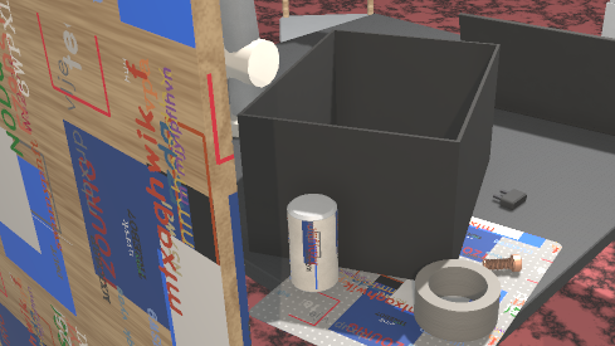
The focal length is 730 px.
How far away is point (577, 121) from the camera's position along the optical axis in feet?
4.655

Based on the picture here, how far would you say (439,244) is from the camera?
0.966 meters

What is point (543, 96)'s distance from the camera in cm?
142.8

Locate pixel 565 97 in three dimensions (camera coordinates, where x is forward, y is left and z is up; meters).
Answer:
(1.399, -0.508, 0.149)

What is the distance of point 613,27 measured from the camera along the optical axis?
2145 mm

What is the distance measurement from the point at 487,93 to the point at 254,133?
0.383 m

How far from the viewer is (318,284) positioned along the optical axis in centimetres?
98.2

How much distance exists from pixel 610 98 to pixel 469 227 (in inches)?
17.65

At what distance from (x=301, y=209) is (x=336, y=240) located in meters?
0.067

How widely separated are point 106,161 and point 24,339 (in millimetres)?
471

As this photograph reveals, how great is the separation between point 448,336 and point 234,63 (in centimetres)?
70.3

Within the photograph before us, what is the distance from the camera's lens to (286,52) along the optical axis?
1886 mm

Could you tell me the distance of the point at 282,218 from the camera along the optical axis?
103.8cm

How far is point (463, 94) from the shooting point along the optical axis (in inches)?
50.19

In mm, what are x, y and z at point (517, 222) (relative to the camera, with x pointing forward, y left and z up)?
(1128, -332, -78)

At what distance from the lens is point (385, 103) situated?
133.7 cm

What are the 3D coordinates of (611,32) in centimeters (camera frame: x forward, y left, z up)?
(215.4, -92.8, 43.0)
